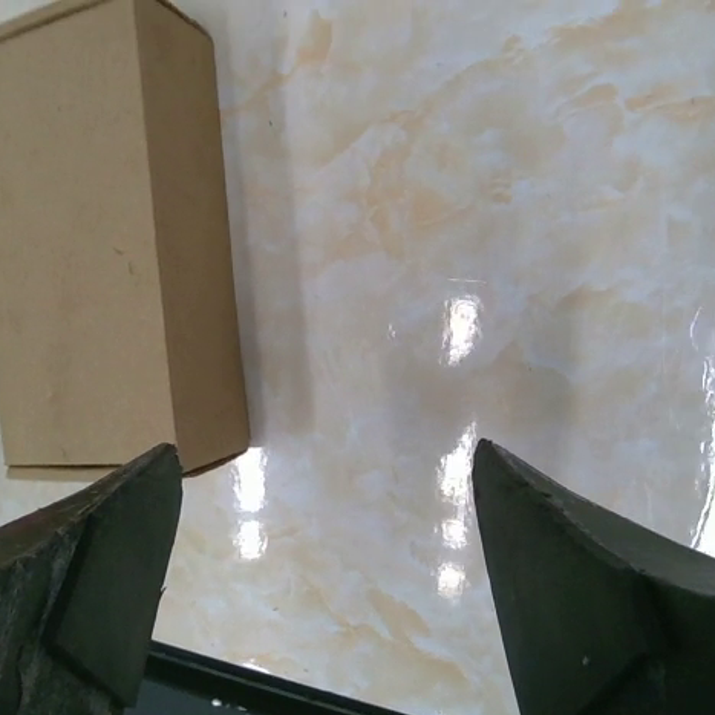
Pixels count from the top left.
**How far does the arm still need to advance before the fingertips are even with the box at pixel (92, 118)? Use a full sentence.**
Along where the gripper points, the separation between its tips and the box at pixel (92, 118) is 5.3 in.

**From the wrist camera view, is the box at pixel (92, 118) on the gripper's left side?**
yes

